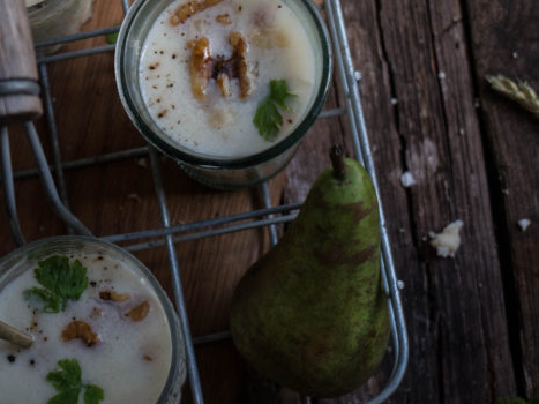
Looking at the pear with green skin at [317, 291], how wide is it? Report lengths in cm. Answer: 5.3 cm.
What distance separates the glass container at [224, 68] from the camera? Report lengths in cm. Answer: 54.5 cm.
Sanity check: how long is the pear with green skin at [317, 291] really? Report lengths in cm. Answer: 8.6 cm.
At what distance from the camera does the pear with green skin at [317, 291] appear? Report lengths in cm. Answer: 51.9 cm.
